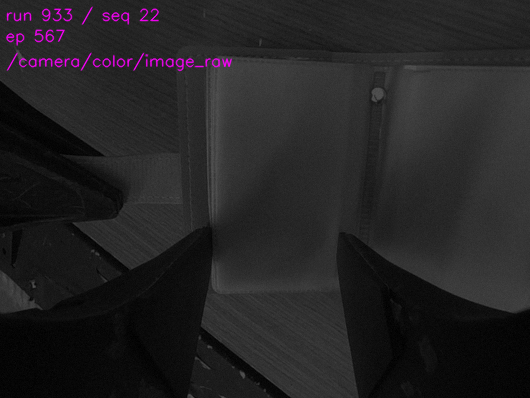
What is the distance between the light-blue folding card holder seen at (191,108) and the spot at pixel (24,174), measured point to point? about 6.1 cm
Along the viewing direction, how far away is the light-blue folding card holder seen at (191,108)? about 14.0 cm
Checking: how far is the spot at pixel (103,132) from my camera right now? about 23.3 cm
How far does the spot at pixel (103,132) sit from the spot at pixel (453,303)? about 22.4 cm
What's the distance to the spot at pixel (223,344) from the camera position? about 22.7 cm
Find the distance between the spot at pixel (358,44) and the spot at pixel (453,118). about 4.8 cm
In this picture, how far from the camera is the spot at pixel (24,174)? about 11.9 cm
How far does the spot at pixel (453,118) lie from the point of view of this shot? about 12.6 cm
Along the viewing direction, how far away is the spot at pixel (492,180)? about 12.3 cm
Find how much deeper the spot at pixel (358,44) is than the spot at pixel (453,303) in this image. about 6.8 cm
